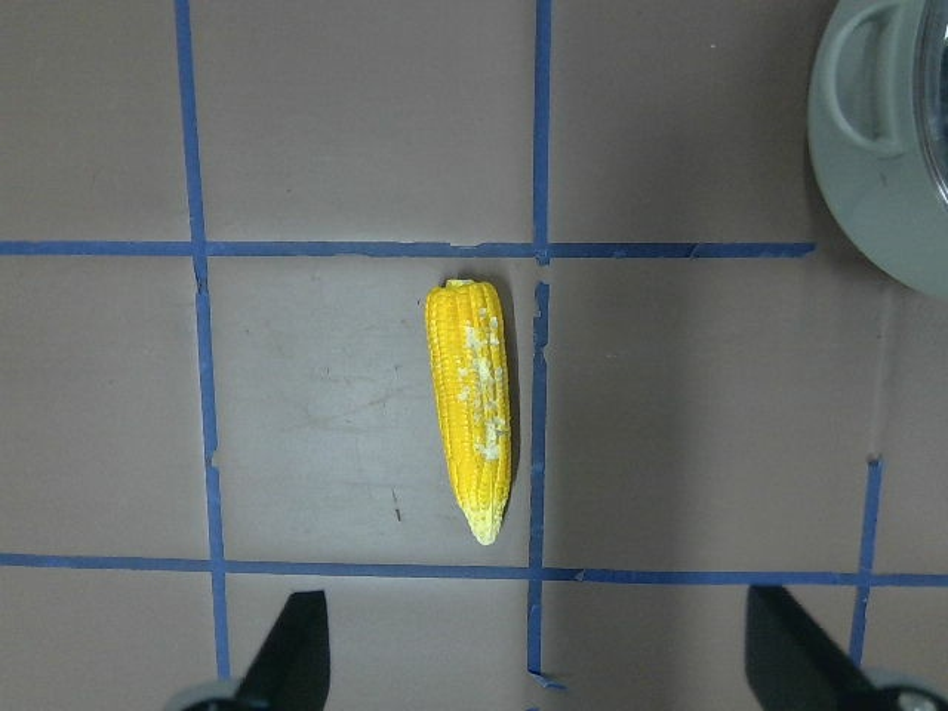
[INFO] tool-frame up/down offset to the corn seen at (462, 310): Up 0.058 metres.
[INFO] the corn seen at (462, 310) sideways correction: Left 0.023 metres.
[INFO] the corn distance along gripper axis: 0.296 metres.
